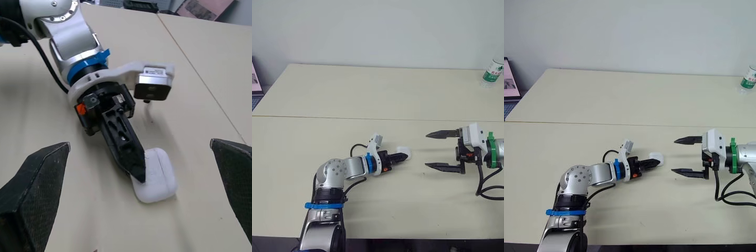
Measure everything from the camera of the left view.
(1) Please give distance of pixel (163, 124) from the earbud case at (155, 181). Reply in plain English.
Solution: The actual distance between pixel (163, 124) and the earbud case at (155, 181) is close to 113 mm.
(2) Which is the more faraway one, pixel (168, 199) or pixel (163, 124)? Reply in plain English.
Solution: Between pixel (168, 199) and pixel (163, 124), the greater distance from the camera belongs to pixel (163, 124).
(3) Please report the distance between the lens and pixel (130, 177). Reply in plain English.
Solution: The depth at pixel (130, 177) is 233 mm.
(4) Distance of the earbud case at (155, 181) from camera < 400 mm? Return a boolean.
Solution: true
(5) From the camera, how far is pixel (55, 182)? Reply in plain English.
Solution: From where the picture was taken, pixel (55, 182) is about 84 mm away.
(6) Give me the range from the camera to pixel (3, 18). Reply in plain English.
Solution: Pixel (3, 18) lies at roughly 213 mm from the camera.
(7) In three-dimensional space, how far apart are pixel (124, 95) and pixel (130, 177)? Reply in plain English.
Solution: The distance from pixel (124, 95) to pixel (130, 177) is 92 mm.
